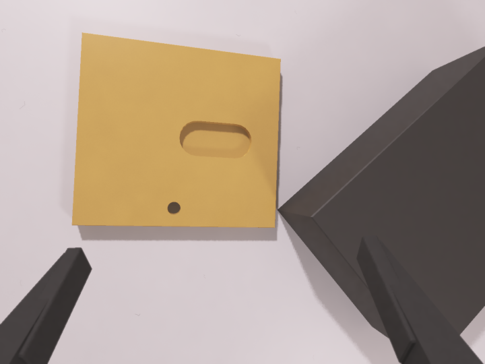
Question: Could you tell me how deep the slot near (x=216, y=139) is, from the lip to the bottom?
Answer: 0.006 meters

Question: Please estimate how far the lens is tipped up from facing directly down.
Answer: 12 degrees

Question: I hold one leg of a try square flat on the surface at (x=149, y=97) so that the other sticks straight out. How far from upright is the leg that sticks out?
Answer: 0 degrees

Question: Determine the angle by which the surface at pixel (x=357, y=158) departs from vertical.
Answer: 0 degrees

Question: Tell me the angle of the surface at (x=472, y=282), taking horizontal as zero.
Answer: 0 degrees

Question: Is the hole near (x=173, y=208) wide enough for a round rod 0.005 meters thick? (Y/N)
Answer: Y

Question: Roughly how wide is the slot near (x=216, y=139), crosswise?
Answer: 0.028 meters

